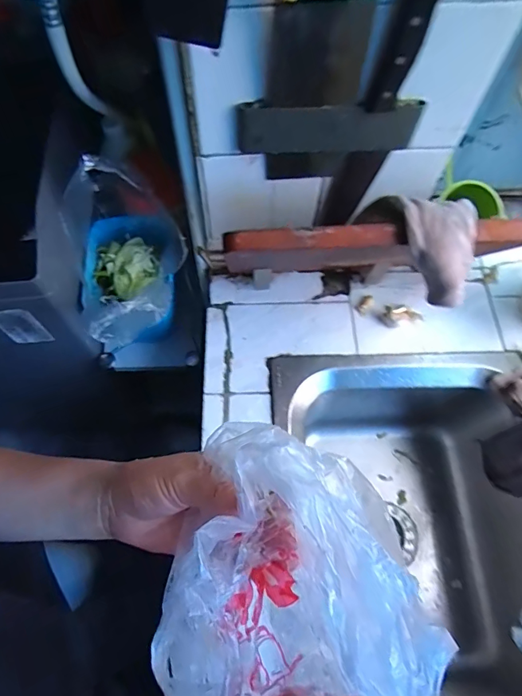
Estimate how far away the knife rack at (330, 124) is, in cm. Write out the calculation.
Edge pixels: (236, 129), (416, 127)
Actual size ≈ 19.6 cm
Size in pixels = √((416 − 236)² + (129 − 127)²) = 180 px
Focal length ≈ 430 px
Depth = focal length × actual size / size in pixels = 430 × 19.6 / 180 = 46.8 cm
